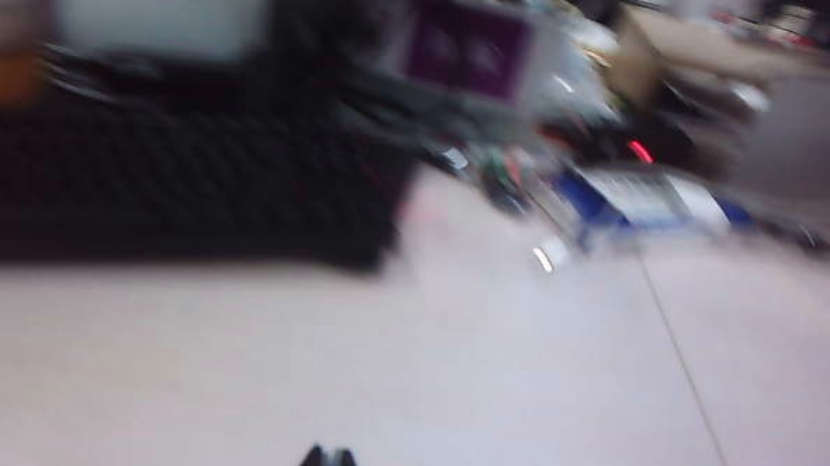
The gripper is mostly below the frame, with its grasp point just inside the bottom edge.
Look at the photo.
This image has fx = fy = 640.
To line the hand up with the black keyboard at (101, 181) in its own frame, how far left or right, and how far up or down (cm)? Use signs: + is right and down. -18.9, 11.6
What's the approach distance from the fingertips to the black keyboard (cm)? 31.6
